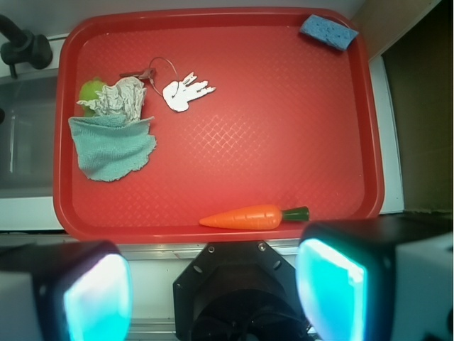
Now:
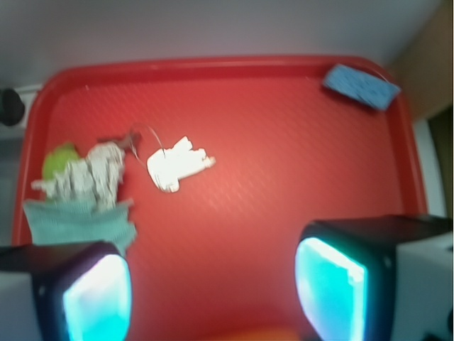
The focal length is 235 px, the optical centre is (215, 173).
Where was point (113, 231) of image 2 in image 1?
[139, 142]
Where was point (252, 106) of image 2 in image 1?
[243, 48]
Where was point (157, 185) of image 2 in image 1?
[171, 107]
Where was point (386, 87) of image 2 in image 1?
[347, 31]
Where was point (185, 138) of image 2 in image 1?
[192, 73]
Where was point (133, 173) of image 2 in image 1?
[151, 99]
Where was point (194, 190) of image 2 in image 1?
[200, 111]
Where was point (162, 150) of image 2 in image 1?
[174, 82]
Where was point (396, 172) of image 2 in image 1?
[355, 98]
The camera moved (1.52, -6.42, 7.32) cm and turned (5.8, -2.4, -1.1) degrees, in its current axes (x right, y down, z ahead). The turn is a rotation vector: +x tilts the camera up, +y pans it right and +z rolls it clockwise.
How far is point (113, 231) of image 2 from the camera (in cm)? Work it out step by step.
In image 1: (139, 142)
Lens distortion: small
Without the rotation = (139, 142) rotated by (-5.8, 2.4, 1.1) degrees = (151, 165)
Parallax in y = 165 − 231 = -66 px
Pixels from centre = 165 − 173 = -8 px
Depth = (focal length × move down − pixels from centre × move ahead) ÷ parallax = (235 × (-6.42) − (-8) × 7.32) ÷ (-66) = (-1508.7 − (-58.56)) ÷ (-66) = -1450.14 ÷ (-66) = 22.0 cm
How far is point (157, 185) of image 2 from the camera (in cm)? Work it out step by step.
In image 1: (171, 107)
Lens distortion: small
Without the rotation = (171, 107) rotated by (-5.8, 2.4, 1.1) degrees = (183, 132)
Parallax in y = 132 − 185 = -53 px
Pixels from centre = 132 − 173 = -41 px
Depth = (focal length × move down − pixels from centre × move ahead) ÷ parallax = (235 × (-6.42) − (-41) × 7.32) ÷ (-53) = (-1508.7 − (-300.12)) ÷ (-53) = -1208.58 ÷ (-53) = 22.8 cm
